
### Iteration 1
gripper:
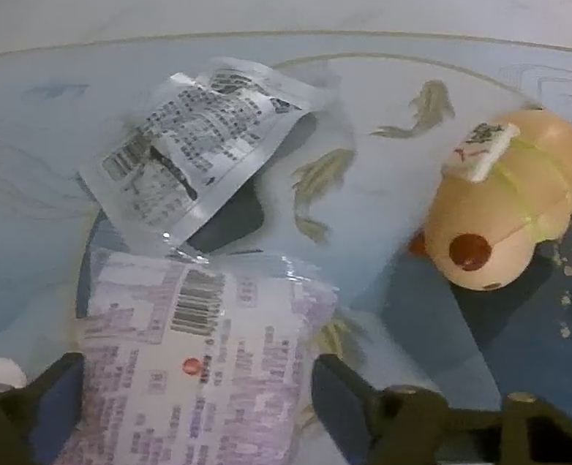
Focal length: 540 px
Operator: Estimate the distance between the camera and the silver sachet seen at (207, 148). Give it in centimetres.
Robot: about 22.7 centimeters
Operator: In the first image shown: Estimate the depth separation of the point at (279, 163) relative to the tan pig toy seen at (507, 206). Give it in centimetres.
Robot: about 6.8 centimeters
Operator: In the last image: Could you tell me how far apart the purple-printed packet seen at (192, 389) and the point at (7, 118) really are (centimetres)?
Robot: about 21.7 centimeters

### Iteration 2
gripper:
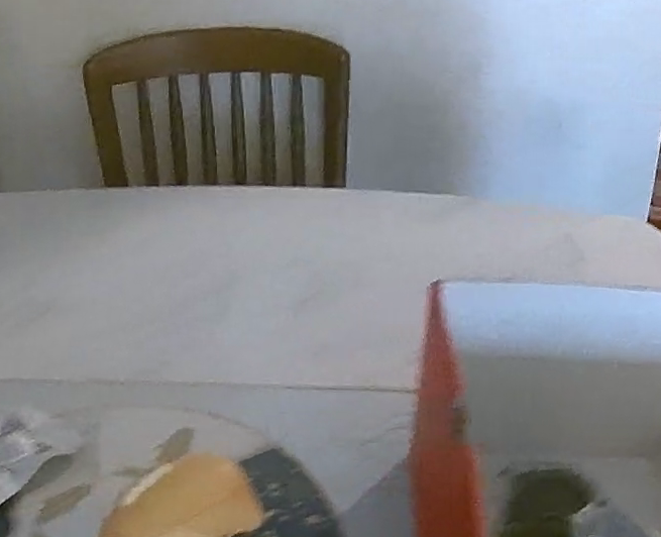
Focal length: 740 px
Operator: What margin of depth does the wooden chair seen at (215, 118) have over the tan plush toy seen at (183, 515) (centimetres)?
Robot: about 103.1 centimeters
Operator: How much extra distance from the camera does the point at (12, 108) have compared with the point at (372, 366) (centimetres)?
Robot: about 85.4 centimeters

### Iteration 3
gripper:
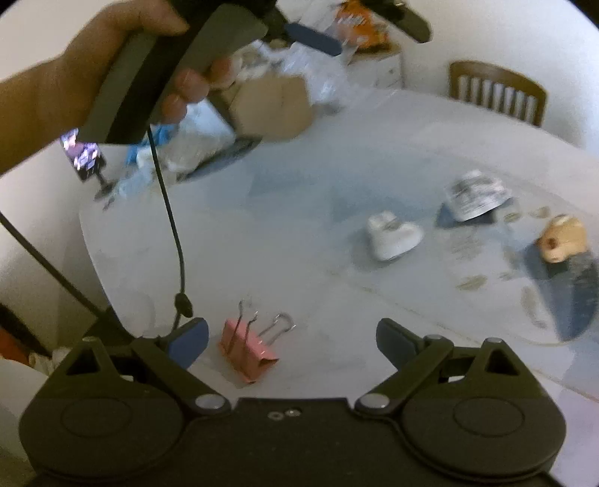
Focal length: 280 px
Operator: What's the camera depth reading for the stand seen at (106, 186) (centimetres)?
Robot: about 58.2 centimeters
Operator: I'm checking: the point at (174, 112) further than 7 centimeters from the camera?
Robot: yes
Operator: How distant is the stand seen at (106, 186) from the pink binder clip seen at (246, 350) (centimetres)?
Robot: about 62.0 centimeters
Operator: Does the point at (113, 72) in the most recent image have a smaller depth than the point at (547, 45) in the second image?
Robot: yes

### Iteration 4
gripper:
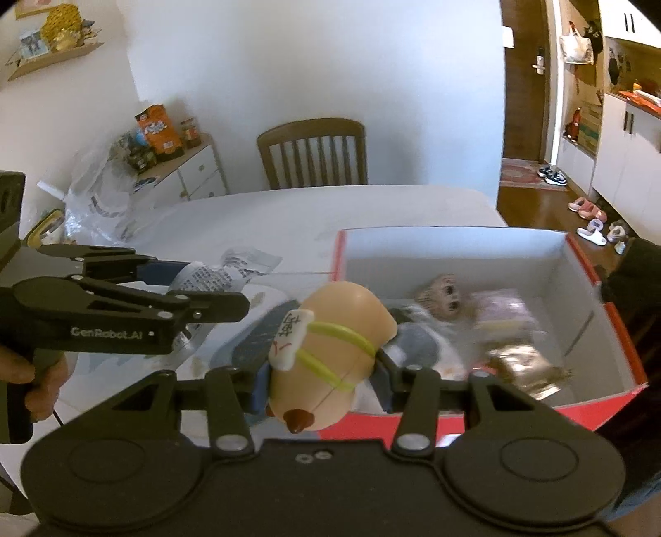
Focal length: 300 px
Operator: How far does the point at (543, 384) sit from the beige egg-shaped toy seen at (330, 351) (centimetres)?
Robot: about 25.0 centimeters
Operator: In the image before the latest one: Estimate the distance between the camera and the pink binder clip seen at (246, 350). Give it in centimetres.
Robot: about 22.4 centimeters
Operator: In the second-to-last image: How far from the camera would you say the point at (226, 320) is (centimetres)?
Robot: about 24.7 centimeters
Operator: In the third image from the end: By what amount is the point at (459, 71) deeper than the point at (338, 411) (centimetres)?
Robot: about 86.6 centimeters
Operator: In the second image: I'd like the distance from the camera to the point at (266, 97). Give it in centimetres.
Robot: about 130.8 centimeters
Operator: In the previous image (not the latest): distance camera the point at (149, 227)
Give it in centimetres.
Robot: about 40.6 centimeters
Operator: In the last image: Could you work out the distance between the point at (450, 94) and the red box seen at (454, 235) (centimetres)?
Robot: about 102.7 centimeters
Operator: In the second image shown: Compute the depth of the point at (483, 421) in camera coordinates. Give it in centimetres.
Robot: about 39.8 centimeters
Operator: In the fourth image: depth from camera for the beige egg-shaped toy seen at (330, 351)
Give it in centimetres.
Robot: about 11.7 centimeters
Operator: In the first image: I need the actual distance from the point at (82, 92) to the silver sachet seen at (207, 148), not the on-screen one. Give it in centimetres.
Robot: about 10.0 centimeters
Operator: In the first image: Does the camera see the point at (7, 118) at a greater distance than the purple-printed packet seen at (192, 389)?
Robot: yes
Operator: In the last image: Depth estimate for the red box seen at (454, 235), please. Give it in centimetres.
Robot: about 32.0 centimeters
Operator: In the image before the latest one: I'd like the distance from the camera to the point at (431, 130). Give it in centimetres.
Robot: about 44.0 centimeters
